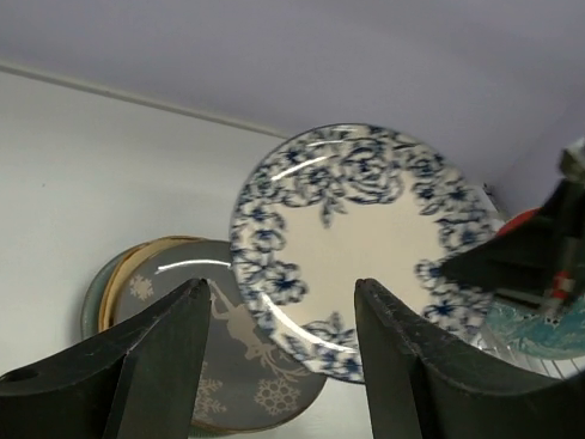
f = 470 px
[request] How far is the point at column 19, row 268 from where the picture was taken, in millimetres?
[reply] 430
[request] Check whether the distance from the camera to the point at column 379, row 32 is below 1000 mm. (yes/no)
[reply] yes
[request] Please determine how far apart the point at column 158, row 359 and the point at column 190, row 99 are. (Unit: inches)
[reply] 28.1
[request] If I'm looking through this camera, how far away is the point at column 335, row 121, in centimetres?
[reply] 85.9
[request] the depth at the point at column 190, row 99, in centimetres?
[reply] 76.2
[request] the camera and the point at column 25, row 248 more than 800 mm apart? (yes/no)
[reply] no
